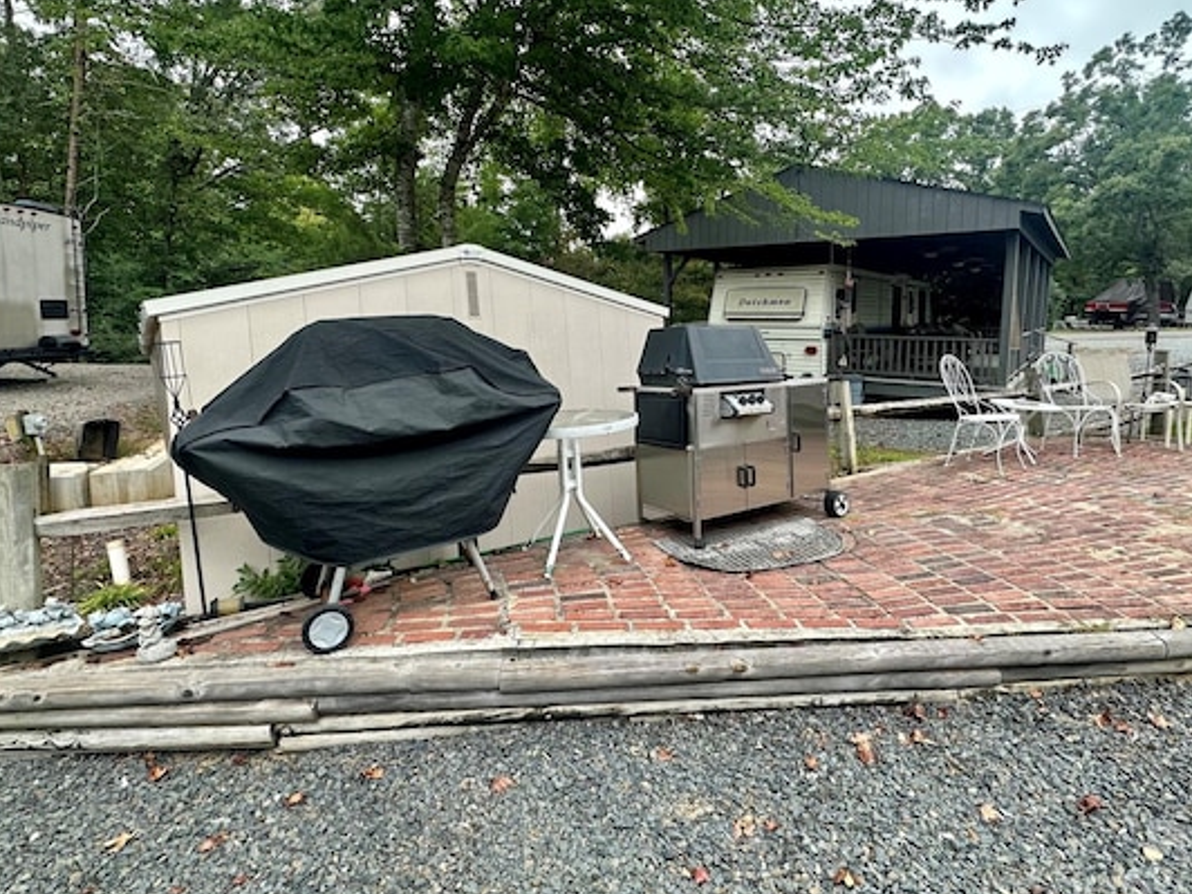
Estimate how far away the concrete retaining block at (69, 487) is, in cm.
375.1
